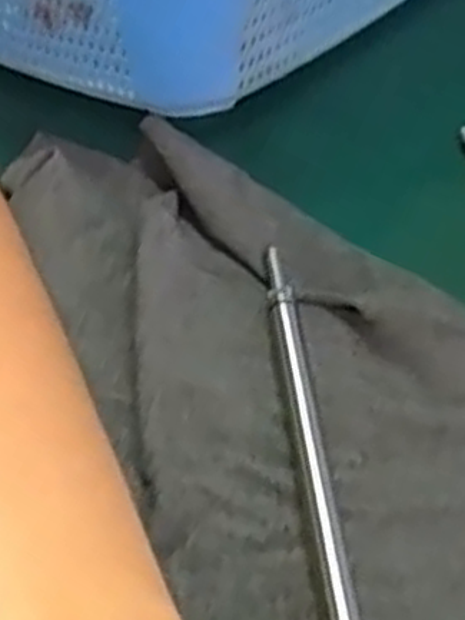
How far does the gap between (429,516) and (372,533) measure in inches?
0.52

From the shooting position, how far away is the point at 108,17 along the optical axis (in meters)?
0.345

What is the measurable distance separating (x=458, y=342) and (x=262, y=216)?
75 mm

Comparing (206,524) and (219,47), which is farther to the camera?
(219,47)

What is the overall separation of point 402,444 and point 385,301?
46 millimetres

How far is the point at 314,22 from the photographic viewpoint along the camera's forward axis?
0.388 meters

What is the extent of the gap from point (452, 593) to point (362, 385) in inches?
2.32

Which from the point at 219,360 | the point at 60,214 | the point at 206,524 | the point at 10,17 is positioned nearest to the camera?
the point at 206,524

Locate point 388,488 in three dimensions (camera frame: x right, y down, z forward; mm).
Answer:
(35, 40, 240)

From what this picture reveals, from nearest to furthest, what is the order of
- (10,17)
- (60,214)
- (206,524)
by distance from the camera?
(206,524) → (60,214) → (10,17)

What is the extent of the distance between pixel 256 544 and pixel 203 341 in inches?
2.45

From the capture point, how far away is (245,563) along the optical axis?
0.227 metres

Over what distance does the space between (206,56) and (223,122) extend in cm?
4.1

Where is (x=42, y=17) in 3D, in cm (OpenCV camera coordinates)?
(-6.9, -10.7, 36.3)

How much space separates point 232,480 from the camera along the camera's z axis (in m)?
0.241

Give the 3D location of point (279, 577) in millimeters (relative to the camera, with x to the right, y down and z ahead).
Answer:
(10, 56, 225)

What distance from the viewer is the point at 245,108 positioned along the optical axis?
388 mm

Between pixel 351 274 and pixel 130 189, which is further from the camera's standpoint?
pixel 130 189

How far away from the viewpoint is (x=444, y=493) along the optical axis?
238 mm

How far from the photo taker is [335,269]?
29.5cm

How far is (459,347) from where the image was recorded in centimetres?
26.4

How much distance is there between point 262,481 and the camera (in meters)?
0.242

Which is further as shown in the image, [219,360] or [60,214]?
[60,214]
